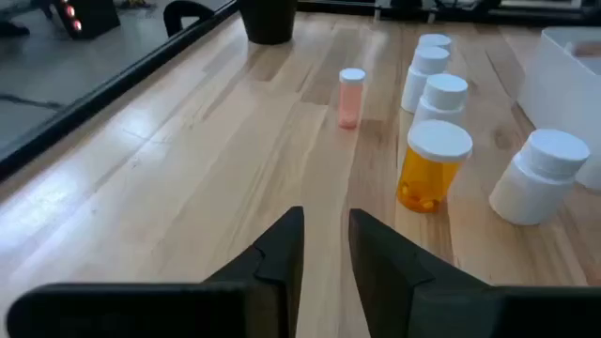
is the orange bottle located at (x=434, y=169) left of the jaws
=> No.
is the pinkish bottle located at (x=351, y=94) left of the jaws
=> No.
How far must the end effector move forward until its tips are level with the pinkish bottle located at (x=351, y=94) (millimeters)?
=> It's 226 millimeters.
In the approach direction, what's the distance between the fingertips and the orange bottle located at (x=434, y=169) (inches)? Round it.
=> About 4 inches, forward only.
